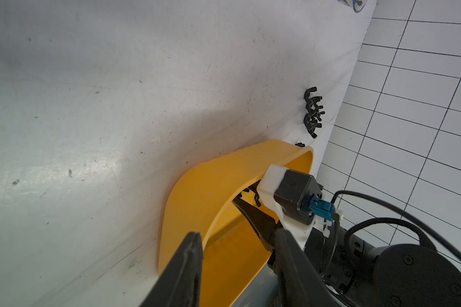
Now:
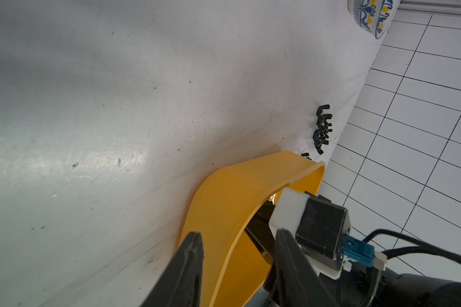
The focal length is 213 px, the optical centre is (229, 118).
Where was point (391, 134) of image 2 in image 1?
[389, 109]
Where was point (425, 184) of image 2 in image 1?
[427, 157]
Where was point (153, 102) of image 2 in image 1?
[99, 107]
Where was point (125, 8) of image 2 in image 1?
[39, 12]
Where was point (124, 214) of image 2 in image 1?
[90, 224]
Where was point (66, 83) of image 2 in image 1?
out of view
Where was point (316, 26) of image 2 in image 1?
[288, 7]
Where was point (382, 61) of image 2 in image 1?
[374, 35]
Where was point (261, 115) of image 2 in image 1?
[237, 105]
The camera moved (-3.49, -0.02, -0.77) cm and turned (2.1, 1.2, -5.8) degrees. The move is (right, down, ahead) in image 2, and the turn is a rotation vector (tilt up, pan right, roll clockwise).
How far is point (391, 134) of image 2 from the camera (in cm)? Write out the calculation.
In image 1: (389, 109)
Lens distortion: small
Corrected for the turn = (389, 109) rotated by (-2.1, -1.2, 5.8) degrees = (382, 133)
Shift in x = 382 - 391 = -9 px, too small to triangulate
Depth by eye ≈ 66.2 cm
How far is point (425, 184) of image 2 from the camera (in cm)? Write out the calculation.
In image 1: (427, 157)
Lens distortion: small
Corrected for the turn = (427, 157) rotated by (-2.1, -1.2, 5.8) degrees = (415, 184)
Shift in x = 415 - 425 = -10 px
Pixels from centre = 415 - 229 = 186 px
Depth = (focal length · move right - pixels from centre · move ahead) / shift = (213 · (-3.49) - 186 · (-0.77)) / (-10) = (-743.37 - (-143.22)) / (-10) = -600.15 / (-10) = 60.0 cm
